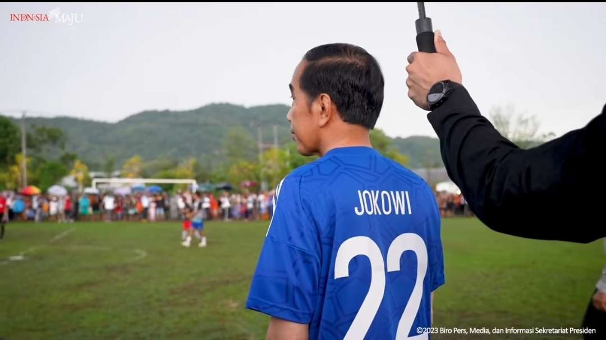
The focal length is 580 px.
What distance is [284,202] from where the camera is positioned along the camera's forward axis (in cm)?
219

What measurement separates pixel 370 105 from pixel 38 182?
247 feet

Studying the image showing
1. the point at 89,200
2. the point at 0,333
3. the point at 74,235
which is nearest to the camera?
the point at 0,333

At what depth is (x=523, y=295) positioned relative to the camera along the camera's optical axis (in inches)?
393

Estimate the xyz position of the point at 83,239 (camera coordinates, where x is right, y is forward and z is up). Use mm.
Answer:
(-8759, 23203, -2770)

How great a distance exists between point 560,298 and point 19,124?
69.5m

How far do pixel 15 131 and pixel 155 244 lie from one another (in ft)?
189

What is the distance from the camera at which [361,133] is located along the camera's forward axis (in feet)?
7.99

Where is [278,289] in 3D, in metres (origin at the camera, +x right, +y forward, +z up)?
(-0.09, 2.14, -0.44)

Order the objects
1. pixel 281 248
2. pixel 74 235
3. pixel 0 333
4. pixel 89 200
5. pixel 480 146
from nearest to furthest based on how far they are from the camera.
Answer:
pixel 480 146 < pixel 281 248 < pixel 0 333 < pixel 74 235 < pixel 89 200

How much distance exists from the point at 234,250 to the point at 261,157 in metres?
52.0

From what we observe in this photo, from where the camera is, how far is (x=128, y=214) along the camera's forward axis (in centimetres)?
4028

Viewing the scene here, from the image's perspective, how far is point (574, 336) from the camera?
728 centimetres

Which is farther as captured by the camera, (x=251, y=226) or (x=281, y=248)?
(x=251, y=226)

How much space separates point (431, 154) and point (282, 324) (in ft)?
244

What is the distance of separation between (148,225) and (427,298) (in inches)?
1275

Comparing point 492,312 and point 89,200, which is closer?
point 492,312

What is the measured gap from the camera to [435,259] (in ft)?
8.41

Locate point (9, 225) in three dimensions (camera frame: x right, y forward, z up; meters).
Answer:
(-16.54, 32.75, -3.15)

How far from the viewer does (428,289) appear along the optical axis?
8.29 feet

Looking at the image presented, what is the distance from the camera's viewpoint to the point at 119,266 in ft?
47.8

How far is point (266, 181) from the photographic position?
210ft
